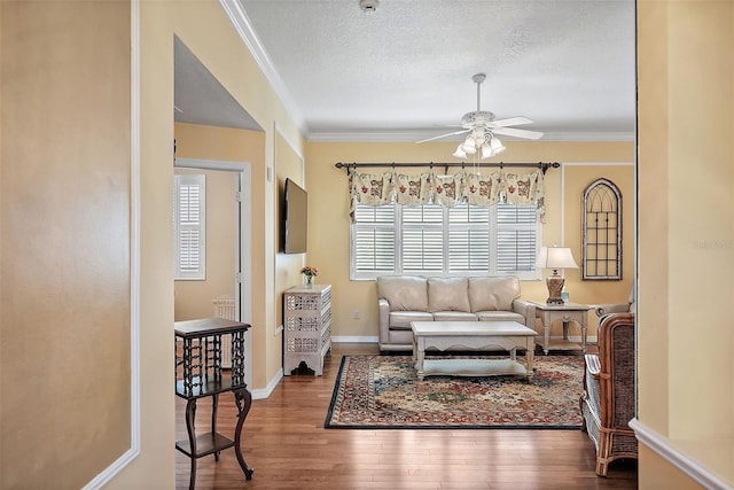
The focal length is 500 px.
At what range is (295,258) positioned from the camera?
6066 mm

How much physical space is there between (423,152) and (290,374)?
3.51 m

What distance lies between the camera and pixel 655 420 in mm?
1566

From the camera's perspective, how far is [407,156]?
22.7 feet

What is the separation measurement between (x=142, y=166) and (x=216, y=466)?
1962 millimetres

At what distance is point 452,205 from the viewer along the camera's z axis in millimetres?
6836

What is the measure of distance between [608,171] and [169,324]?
635cm

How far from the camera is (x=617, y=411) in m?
2.93

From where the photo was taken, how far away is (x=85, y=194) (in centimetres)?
152

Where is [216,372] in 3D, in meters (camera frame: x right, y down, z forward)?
(-0.87, 0.73, 2.87)

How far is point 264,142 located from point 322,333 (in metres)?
2.13

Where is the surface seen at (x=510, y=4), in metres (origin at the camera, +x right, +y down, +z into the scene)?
(0.92, -1.54, 3.20)

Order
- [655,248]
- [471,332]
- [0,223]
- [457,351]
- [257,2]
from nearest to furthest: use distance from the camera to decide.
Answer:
[0,223], [655,248], [257,2], [471,332], [457,351]

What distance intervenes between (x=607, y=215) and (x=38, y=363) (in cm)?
697

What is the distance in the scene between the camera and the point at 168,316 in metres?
2.26

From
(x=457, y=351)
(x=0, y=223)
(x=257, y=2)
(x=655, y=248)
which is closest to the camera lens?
(x=0, y=223)

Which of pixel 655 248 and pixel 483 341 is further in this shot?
pixel 483 341

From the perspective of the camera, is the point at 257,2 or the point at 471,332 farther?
the point at 471,332

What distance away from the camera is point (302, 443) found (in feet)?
11.0

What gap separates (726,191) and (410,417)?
2.88 m

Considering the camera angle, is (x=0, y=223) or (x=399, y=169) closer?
(x=0, y=223)

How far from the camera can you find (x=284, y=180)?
17.5 feet

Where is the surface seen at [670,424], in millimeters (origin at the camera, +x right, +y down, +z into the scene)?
(912, 538, 1503)
